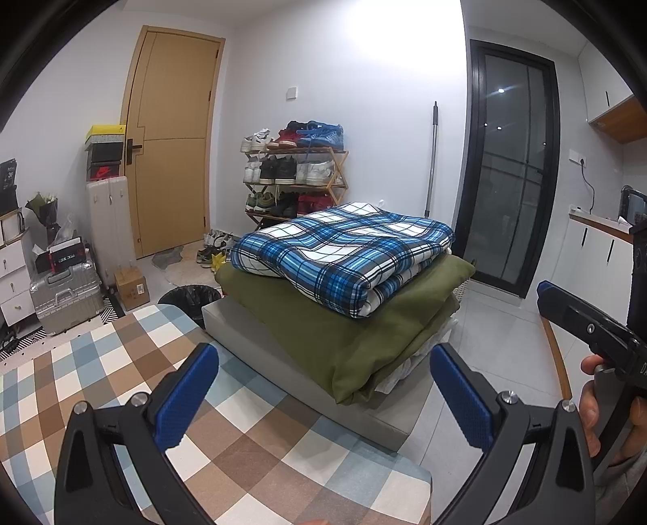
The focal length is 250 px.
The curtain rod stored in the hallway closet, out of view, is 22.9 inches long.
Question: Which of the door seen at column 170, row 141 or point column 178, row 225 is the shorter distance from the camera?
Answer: The door seen at column 170, row 141.

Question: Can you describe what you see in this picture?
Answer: I see a white-walled room with a checkered bed in front, folded plaid and green bedding on a grey block, a rack of shoes, a wooden door, a dark-framed glass door and some luggage.

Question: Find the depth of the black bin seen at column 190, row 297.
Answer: 799 millimeters.

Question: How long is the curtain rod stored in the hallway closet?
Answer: The curtain rod is 22.9 inches long.

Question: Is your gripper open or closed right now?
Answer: My gripper is open, with its two blue-padded jaws spread apart.

